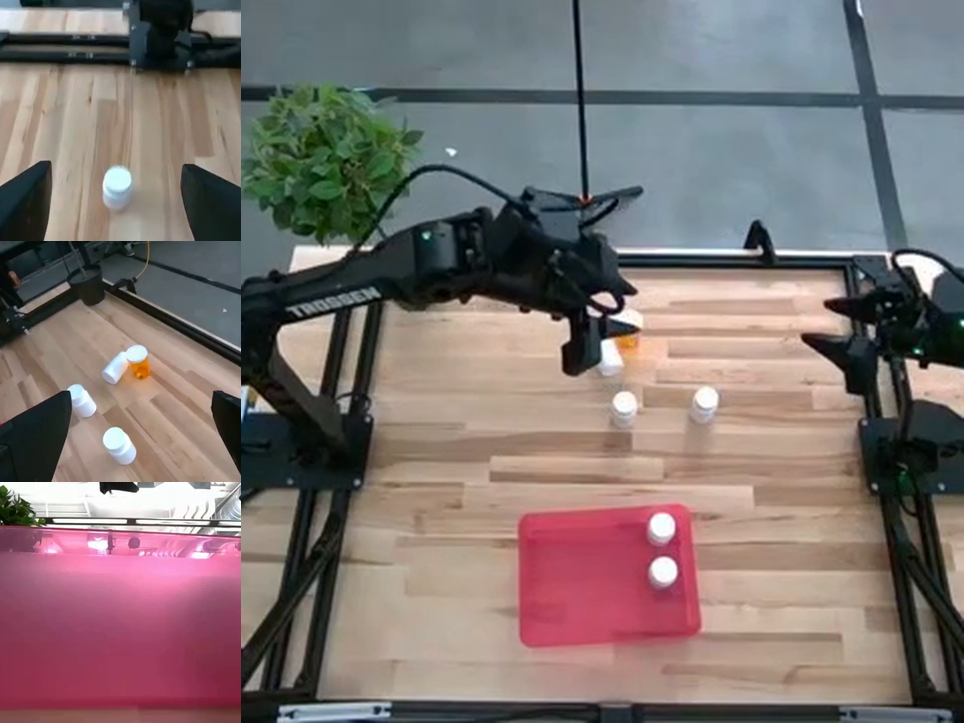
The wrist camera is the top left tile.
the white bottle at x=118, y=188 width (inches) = 1.5
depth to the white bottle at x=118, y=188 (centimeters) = 38.5
